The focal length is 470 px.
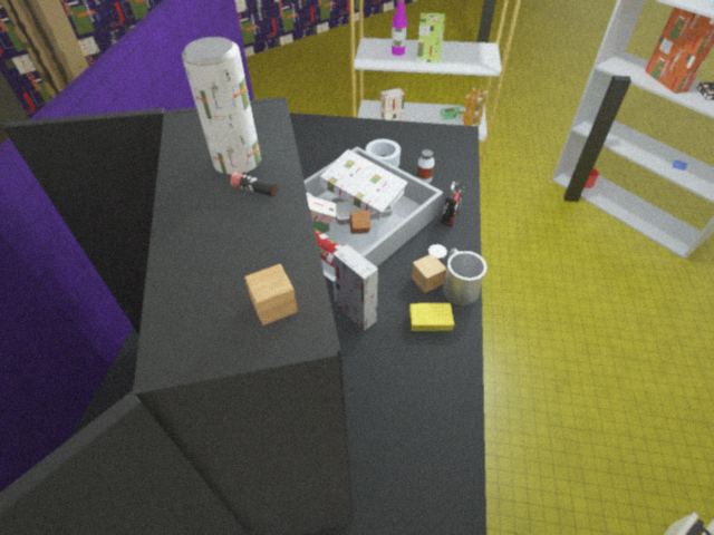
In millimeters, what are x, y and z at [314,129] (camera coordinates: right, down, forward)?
(-140, -450, 1545)

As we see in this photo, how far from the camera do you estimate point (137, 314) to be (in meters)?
0.921

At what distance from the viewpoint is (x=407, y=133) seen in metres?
1.525

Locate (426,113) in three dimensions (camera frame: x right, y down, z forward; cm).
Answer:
(34.9, -77.2, 236.2)

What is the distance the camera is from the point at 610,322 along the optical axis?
6.267 feet

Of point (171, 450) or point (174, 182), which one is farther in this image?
point (174, 182)

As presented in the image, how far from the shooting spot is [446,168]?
1399 millimetres

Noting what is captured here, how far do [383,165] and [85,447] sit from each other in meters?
1.085

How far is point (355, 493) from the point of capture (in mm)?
809

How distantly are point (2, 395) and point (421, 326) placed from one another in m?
0.735

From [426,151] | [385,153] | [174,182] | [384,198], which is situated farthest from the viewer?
[385,153]

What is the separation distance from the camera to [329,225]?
1.241 metres

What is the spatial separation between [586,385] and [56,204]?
172.9cm

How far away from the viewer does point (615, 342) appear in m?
1.848

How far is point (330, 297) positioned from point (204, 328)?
2.250 ft

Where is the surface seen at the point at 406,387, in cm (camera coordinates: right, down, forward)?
(9.8, 23.8, 93.8)

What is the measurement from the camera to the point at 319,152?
57.60 inches

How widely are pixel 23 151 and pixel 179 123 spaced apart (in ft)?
0.729

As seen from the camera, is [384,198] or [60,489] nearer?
[60,489]

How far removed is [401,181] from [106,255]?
717mm

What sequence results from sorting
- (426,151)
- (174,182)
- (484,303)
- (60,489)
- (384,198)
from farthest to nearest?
(484,303), (426,151), (384,198), (174,182), (60,489)

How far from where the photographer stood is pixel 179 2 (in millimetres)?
1085
